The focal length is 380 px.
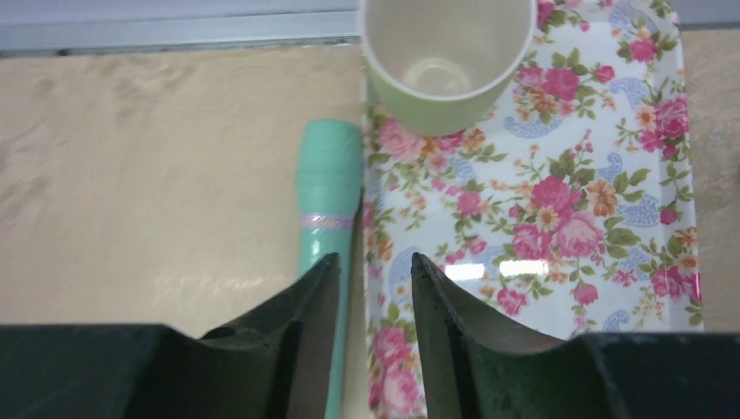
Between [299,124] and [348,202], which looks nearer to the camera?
[348,202]

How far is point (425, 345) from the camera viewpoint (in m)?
0.109

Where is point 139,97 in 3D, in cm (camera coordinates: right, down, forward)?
(-18.7, -9.2, 29.5)

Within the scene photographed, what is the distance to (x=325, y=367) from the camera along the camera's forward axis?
11.1cm

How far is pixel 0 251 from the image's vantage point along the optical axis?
296 millimetres

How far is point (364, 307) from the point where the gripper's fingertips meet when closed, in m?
0.126

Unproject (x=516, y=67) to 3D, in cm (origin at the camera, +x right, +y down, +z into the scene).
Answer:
(6.2, -6.6, 16.8)

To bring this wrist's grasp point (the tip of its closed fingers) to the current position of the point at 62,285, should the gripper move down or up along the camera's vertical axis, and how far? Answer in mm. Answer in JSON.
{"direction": "down", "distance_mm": 28}

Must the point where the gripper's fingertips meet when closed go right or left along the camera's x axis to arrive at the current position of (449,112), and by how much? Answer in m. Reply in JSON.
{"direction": "right", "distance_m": 0.038}

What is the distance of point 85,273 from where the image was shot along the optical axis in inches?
11.39

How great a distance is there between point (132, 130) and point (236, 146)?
3.40 inches

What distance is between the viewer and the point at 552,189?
261mm

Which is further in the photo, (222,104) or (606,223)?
(222,104)

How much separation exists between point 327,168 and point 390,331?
0.397 feet

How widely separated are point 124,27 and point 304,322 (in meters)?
0.333

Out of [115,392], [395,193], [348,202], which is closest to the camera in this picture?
[115,392]

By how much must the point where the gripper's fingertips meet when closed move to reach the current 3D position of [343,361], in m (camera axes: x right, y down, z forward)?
(-0.021, 0.074, 0.108)

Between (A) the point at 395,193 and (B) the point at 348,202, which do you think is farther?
(A) the point at 395,193

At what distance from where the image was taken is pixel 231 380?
1.92 inches

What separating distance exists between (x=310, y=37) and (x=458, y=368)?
282 mm

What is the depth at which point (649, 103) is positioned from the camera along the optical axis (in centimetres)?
26.0

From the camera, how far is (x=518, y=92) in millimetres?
267

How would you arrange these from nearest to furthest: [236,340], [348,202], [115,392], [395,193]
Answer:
[115,392]
[236,340]
[348,202]
[395,193]

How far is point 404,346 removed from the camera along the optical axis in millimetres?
263

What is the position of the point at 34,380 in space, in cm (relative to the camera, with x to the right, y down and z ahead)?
(-2.9, 1.4, 3.1)

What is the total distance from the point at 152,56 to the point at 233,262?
6.93 inches

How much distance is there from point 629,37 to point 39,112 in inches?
17.81
